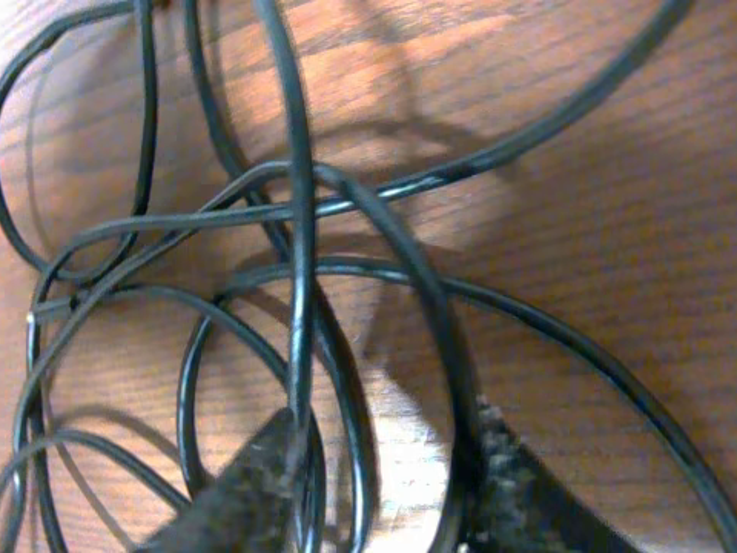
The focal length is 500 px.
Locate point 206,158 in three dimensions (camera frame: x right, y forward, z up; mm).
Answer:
(-49, 151, 36)

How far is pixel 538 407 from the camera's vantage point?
10.4cm

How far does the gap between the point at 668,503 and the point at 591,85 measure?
8.2 cm

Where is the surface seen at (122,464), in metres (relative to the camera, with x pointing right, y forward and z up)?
(-0.082, 0.164, -0.062)

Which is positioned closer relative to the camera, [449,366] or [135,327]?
[449,366]

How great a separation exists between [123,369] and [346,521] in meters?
0.09

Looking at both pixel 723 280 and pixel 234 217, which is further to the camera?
pixel 234 217

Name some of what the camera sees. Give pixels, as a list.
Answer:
- black cable [294, 171]

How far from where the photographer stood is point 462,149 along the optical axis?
0.367 feet

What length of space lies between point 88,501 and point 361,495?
0.390ft

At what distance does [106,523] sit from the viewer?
17.4 cm

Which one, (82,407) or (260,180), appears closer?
(260,180)

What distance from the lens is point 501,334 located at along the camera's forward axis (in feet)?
0.35

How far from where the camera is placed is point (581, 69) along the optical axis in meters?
0.10

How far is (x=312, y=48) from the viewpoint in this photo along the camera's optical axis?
0.432ft

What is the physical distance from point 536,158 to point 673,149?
2.5cm

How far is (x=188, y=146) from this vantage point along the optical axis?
154 millimetres

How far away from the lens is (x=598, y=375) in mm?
98
